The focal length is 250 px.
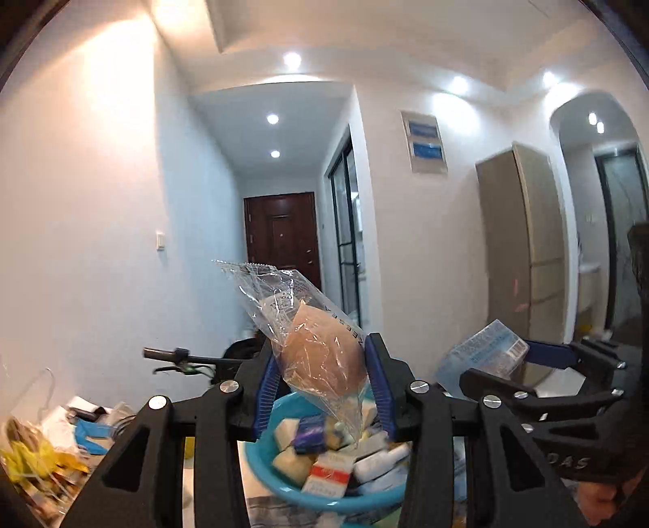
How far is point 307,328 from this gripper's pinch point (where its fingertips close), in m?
0.026

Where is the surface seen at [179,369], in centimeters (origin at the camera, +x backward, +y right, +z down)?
(-59.4, -41.5, 27.4)

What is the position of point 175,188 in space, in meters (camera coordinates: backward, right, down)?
(-1.282, -0.924, -0.534)

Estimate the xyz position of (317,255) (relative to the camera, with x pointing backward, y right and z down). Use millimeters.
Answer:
(-4115, -105, -318)

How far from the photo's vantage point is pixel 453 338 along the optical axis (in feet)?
5.416

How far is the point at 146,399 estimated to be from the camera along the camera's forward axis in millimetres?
758

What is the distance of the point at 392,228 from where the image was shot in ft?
5.018

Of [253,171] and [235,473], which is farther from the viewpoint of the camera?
[253,171]

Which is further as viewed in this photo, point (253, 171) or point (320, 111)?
point (253, 171)

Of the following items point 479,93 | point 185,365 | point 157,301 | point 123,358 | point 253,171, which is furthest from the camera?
point 253,171

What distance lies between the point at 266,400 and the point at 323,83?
6.495ft

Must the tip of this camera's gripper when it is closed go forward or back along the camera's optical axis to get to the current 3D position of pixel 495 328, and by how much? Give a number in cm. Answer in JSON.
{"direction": "forward", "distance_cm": 3.1}

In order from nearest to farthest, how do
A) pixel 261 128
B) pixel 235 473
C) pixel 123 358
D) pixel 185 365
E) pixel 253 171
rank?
pixel 235 473 < pixel 185 365 < pixel 123 358 < pixel 261 128 < pixel 253 171

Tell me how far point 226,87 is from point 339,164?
154.3cm

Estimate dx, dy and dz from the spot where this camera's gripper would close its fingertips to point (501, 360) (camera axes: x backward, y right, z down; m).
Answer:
(-0.006, 0.126, 0.026)

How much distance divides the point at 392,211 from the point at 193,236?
138.8 centimetres

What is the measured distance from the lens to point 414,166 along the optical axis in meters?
1.519

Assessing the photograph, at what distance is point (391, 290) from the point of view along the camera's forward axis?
1.554 meters

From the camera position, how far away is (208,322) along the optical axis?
70.12 inches

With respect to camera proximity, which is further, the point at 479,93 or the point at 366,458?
the point at 479,93

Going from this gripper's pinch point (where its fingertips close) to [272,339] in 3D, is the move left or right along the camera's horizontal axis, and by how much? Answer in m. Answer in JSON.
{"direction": "left", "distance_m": 0.023}

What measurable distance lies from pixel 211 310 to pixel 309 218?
2.588m

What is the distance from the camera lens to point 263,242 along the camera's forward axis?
13.012 feet

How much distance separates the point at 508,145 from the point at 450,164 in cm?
91.2

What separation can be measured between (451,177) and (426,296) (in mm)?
891

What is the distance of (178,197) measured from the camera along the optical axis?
134.5 cm

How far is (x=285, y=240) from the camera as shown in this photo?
402.2 centimetres
